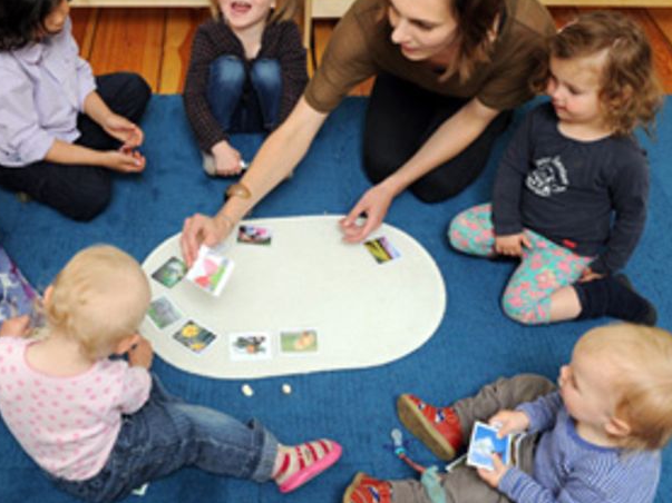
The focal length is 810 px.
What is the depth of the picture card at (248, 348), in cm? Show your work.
Edge pixels: (229, 347), (272, 345)
True size ≈ 12.5 cm
Size in the image = √((272 − 229)² + (347 − 345)²) = 43 px
Depth = focal length × true size / size in the image = 810 × 12.5 / 43 = 235.5 cm
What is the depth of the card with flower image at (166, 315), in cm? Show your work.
Edge pixels: (152, 300), (173, 325)
True size ≈ 9.9 cm
Size in the image = √((173 − 152)² + (325 − 300)²) = 33 px
Depth = focal length × true size / size in the image = 810 × 9.9 / 33 = 243.0 cm
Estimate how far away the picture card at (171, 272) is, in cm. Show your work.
Edge pixels: (157, 283), (183, 261)
True size ≈ 10.6 cm
Size in the image = √((183 − 157)² + (283 − 261)²) = 34 px
Depth = focal length × true size / size in the image = 810 × 10.6 / 34 = 252.5 cm
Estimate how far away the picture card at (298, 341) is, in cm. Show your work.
Edge pixels: (279, 343), (318, 340)
True size ≈ 11.5 cm
Size in the image = √((318 − 279)² + (343 − 340)²) = 39 px
Depth = focal length × true size / size in the image = 810 × 11.5 / 39 = 238.8 cm
